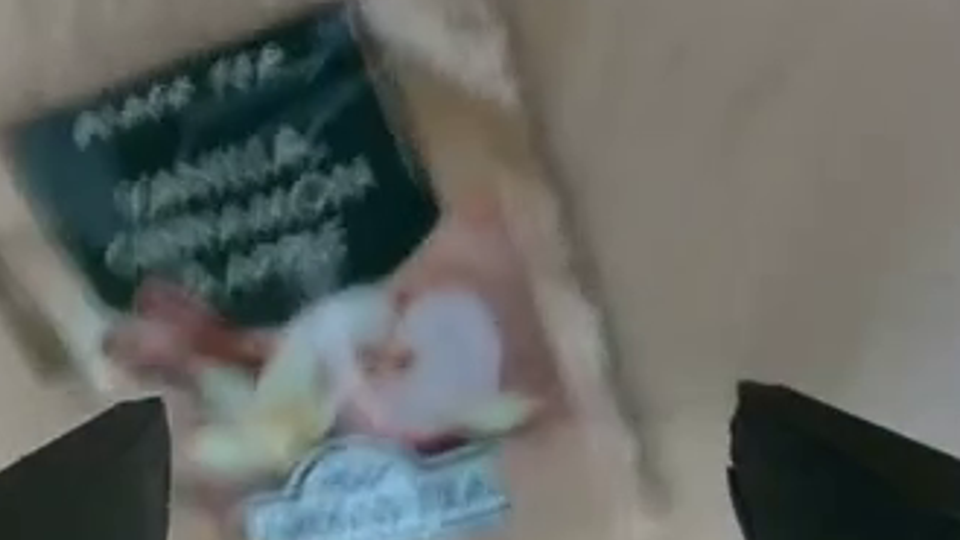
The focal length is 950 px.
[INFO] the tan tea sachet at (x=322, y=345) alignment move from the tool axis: Left: 0.5 inches and up: 0.4 inches.
